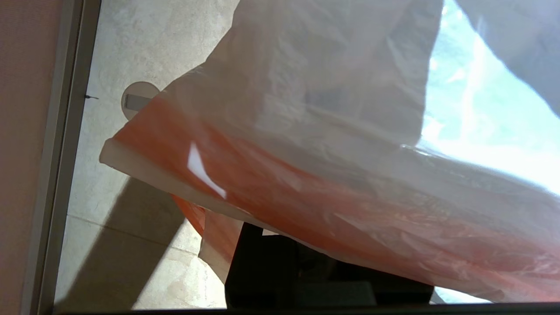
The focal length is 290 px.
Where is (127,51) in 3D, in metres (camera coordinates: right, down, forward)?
(-0.202, -0.146, 0.378)

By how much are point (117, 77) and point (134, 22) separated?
76 mm

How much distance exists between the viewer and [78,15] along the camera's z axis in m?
0.35

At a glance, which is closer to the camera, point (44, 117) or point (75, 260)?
point (44, 117)

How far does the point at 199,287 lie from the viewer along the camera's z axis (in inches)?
16.33

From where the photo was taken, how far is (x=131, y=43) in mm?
376

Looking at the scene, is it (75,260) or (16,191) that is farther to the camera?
(75,260)

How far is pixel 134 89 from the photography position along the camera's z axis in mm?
385

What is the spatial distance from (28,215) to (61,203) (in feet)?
0.14

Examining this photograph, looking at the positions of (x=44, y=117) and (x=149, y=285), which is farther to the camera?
(x=149, y=285)

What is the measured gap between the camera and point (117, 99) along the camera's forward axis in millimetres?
390

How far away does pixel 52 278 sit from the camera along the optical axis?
43.2cm

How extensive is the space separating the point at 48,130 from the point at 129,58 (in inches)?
5.39

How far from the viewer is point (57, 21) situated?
33.2cm

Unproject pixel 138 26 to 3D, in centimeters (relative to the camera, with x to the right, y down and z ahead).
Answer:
(-18.5, -17.8, 37.2)

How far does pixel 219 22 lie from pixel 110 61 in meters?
0.16

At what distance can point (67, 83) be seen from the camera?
366mm

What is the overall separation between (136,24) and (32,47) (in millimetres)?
117

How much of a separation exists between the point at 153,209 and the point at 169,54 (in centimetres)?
21.5

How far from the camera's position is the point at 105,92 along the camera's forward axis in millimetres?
390

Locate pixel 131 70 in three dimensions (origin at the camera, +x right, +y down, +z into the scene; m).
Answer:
(-0.198, -0.122, 0.382)
